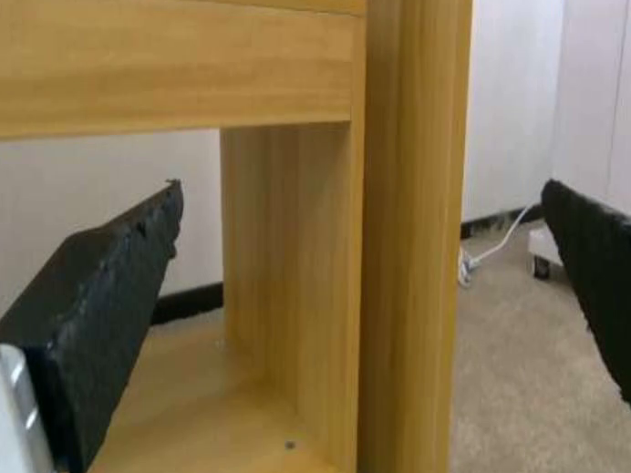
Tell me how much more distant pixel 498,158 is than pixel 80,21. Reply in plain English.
Around 1.202 metres, I think.
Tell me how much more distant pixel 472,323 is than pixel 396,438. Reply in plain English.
Around 0.430 metres, I think.
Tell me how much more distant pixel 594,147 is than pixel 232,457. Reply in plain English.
Around 0.489 metres, I think.
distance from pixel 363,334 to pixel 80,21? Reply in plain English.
The distance is about 0.426 metres.
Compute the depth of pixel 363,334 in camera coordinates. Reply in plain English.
The camera is 0.592 metres from pixel 363,334.
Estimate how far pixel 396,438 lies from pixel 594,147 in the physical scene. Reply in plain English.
Straight line: 0.812 metres.
